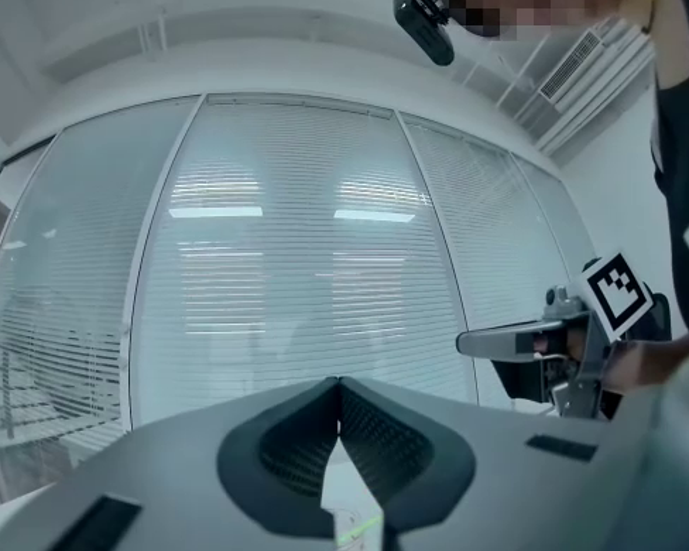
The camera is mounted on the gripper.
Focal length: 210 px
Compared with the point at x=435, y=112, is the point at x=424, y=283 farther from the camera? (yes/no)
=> No
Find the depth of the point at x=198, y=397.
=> Its depth is about 17.7 inches.
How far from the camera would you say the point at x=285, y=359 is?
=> 21.4 inches.
